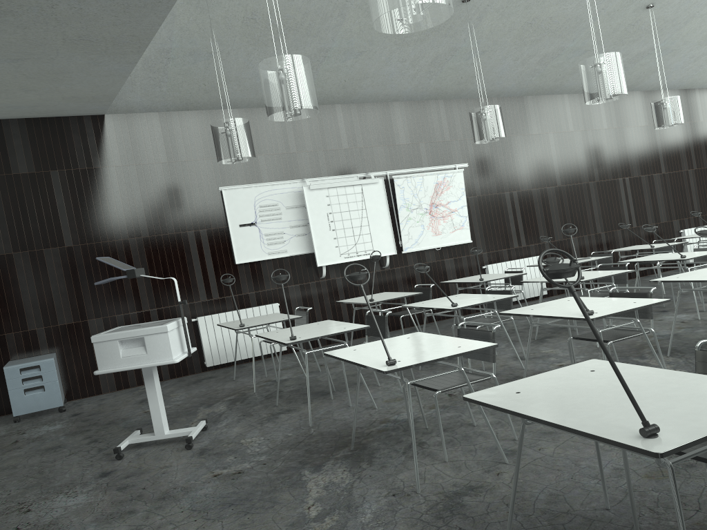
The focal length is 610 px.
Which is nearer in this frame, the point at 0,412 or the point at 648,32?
the point at 0,412

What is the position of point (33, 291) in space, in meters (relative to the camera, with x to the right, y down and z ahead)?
(-3.59, 0.30, 6.87)

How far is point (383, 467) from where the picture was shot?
3568 millimetres

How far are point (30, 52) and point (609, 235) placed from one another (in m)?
9.31

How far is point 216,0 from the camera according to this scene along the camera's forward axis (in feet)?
19.6

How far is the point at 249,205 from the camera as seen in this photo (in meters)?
7.87

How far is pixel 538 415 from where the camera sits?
203 centimetres

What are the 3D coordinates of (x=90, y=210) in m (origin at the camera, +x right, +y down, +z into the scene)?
(-3.07, -0.63, 7.14)

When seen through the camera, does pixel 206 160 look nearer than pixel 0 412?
No

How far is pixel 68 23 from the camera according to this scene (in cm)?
299

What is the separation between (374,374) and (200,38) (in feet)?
12.9

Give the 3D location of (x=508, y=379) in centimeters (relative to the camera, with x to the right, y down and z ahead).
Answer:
(129, 96, 509)

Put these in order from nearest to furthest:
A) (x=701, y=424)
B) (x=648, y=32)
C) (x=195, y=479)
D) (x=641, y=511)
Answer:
(x=701, y=424), (x=641, y=511), (x=195, y=479), (x=648, y=32)

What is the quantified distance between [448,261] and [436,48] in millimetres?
3019

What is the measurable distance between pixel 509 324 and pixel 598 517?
5.30m

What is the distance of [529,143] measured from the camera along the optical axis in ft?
32.3

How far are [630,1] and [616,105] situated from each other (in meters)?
2.92

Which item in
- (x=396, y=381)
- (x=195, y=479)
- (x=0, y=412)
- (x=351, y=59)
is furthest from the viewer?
(x=351, y=59)

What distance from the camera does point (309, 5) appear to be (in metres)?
6.43

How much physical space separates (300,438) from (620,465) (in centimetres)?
214

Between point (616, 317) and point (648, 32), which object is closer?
point (616, 317)

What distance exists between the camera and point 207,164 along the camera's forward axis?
25.4 feet

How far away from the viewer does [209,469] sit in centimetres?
398
